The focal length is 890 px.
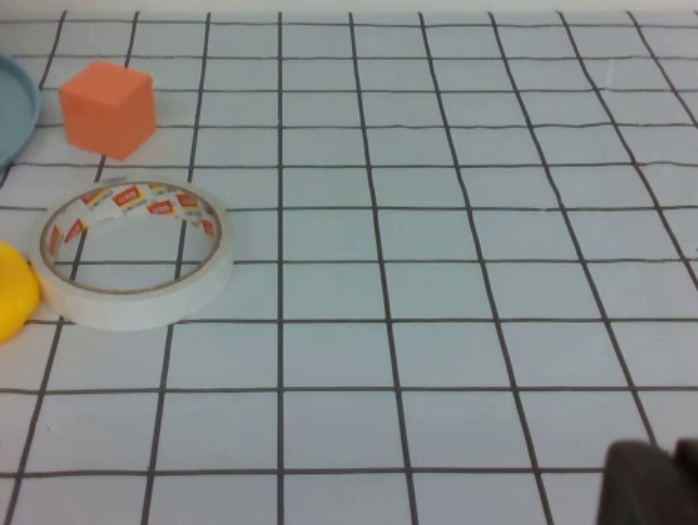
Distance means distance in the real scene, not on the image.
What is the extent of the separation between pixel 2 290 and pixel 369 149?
0.229m

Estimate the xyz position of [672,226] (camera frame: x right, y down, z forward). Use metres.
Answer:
(0.170, -0.019, 0.489)

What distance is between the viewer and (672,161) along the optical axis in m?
0.535

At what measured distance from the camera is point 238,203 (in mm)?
480

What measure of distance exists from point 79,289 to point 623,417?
0.800ft

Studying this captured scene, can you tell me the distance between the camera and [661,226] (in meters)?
0.488

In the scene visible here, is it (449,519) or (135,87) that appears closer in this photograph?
(449,519)

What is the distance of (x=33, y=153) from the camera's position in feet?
1.654

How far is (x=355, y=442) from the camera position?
1.206ft

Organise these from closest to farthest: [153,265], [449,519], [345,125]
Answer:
[449,519]
[153,265]
[345,125]

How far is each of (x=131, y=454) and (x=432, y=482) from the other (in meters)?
0.120

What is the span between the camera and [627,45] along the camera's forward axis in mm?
639

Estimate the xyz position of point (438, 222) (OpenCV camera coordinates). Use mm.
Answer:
(48, -21, 479)

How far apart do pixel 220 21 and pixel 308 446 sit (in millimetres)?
372

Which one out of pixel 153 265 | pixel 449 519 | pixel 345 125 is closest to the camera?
pixel 449 519

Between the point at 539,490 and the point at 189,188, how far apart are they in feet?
0.748

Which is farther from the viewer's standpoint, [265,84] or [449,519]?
[265,84]

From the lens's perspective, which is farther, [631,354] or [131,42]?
[131,42]

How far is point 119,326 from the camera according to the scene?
40.4cm

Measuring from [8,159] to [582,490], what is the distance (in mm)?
339

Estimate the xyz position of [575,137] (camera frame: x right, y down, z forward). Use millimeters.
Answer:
(135, -75, 548)

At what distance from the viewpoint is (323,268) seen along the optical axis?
0.445m

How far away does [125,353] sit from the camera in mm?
395
